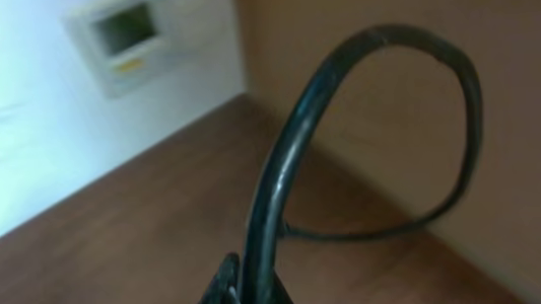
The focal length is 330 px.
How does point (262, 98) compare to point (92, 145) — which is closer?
point (92, 145)

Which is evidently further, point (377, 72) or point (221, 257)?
point (221, 257)

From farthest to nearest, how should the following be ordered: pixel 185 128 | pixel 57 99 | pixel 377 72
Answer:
1. pixel 185 128
2. pixel 57 99
3. pixel 377 72

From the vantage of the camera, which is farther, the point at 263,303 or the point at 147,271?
the point at 147,271

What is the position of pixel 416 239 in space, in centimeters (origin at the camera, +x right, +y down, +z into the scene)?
(19.6, 11.8, 45.4)

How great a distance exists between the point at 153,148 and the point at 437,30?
471 mm

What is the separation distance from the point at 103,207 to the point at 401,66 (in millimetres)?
472

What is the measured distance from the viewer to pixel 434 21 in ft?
1.024

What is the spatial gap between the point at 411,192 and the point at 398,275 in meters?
0.111

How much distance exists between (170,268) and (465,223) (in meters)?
0.381

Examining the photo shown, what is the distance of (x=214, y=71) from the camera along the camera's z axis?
595 millimetres

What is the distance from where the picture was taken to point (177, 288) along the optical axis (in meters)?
0.422

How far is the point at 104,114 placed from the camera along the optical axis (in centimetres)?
49.0

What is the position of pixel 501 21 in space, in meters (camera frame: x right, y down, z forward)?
(0.182, -0.103, 0.271)

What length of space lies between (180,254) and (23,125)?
10.82 inches

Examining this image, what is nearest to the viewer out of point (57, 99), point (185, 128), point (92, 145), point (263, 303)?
point (263, 303)

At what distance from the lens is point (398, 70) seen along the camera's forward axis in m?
0.373

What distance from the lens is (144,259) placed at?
1.476 feet

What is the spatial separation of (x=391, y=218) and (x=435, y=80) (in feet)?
0.697

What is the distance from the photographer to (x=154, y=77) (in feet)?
1.684

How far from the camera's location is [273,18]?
0.495 metres

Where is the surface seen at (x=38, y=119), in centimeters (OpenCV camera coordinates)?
(-31.7, -4.5, 42.6)

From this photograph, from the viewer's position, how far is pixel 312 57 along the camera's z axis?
0.475 meters
